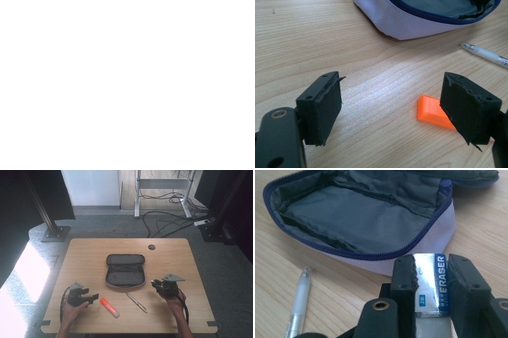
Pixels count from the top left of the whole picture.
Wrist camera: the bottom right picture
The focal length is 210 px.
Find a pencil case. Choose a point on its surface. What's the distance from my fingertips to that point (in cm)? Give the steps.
Where the fingertips would meet: pixel (429, 276), depth: about 11.2 cm
Pencil case: pixel (368, 212), depth: about 25.4 cm
Forward = object depth - fingertip depth = 25.4 - 11.2 = 14.2 cm
Right of the fingertips: about -6.2 cm
Down from the fingertips: about -6.7 cm
Distance = sqrt(forward^2 + right^2 + down^2) = sqrt(14.2^2 + (-6.2)^2 + (-6.7)^2) = 16.9 cm
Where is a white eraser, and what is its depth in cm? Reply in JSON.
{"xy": [431, 289], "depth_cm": 9.5}
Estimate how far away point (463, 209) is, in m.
0.25
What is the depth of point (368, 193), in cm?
27.6
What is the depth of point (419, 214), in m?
0.24
